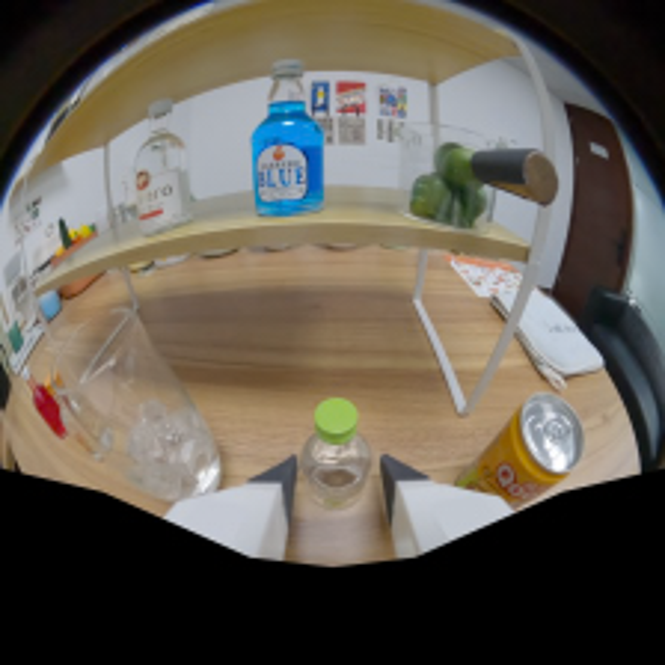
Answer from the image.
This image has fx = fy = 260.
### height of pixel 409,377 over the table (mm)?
It's 0 mm up.

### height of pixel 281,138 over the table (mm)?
Its height is 202 mm.

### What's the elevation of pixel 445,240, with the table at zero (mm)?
Its height is 153 mm.

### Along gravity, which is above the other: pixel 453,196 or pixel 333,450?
Pixel 453,196 is higher.

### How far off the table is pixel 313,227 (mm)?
Its height is 157 mm.

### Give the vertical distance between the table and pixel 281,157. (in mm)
Its height is 191 mm.

